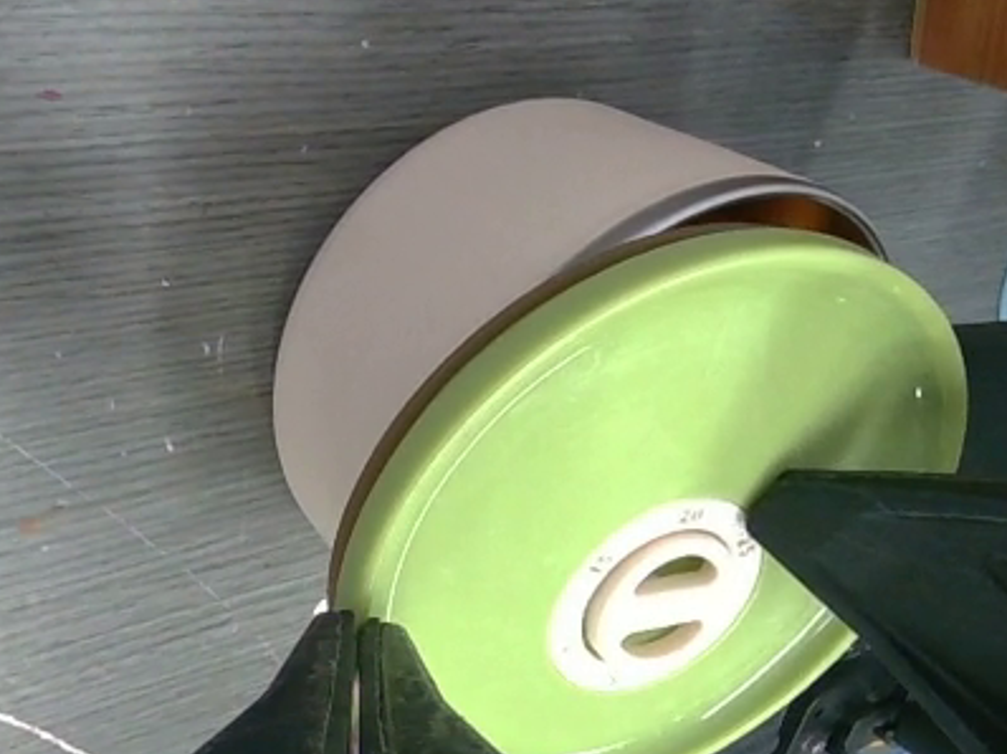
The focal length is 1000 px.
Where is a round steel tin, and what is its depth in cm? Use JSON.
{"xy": [492, 241], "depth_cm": 15.9}
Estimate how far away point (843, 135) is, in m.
0.254
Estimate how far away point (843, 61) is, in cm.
24.0
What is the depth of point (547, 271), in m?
0.147
